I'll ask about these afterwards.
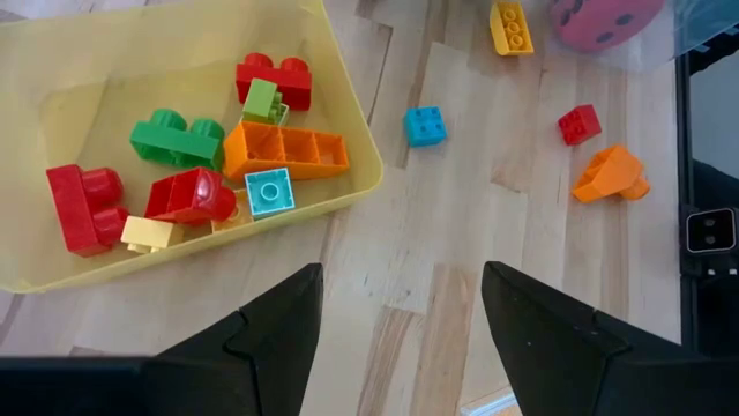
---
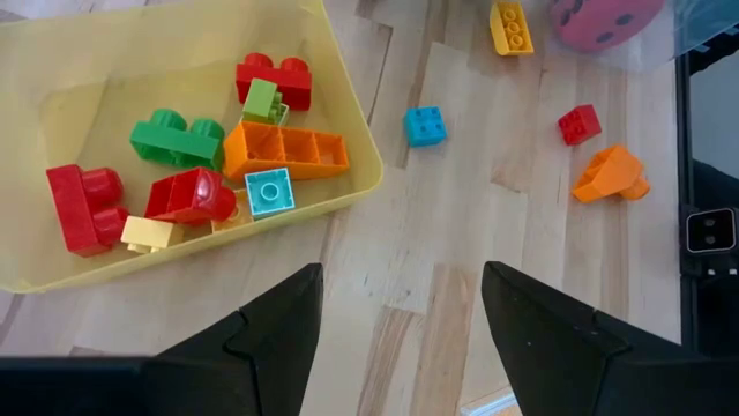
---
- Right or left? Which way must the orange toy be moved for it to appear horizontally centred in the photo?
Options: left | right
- left
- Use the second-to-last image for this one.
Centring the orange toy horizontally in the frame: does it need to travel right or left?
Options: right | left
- left
